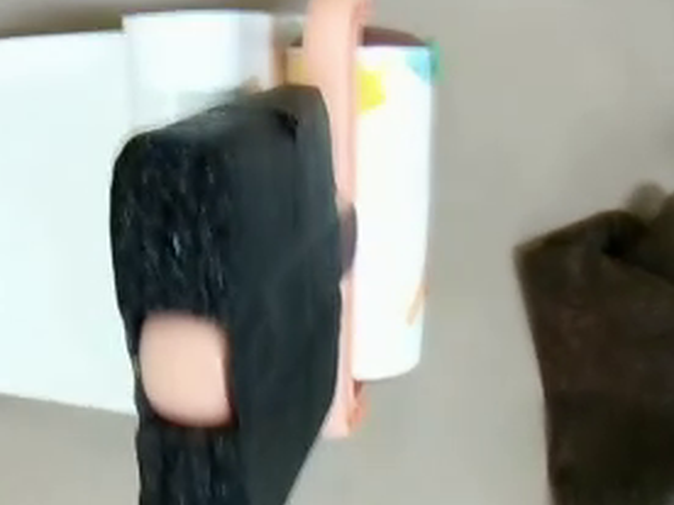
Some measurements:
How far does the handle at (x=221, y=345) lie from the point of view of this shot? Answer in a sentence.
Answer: The handle at (x=221, y=345) lies at roughly 129 mm from the camera.
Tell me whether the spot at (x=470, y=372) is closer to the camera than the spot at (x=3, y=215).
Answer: no
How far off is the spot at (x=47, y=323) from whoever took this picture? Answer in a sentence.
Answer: The camera sees the spot at (x=47, y=323) at a depth of 229 mm.
